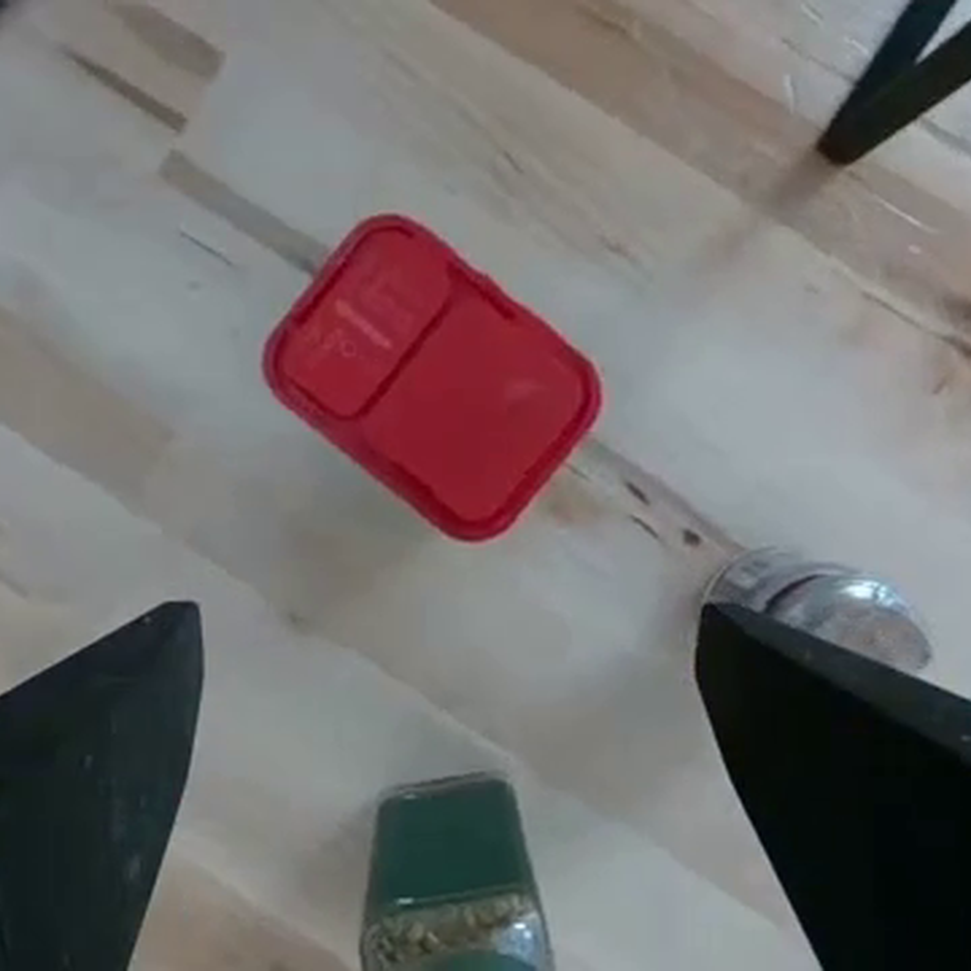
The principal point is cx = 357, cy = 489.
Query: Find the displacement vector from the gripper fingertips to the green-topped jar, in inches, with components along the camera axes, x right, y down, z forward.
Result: (0.3, 3.0, 4.3)
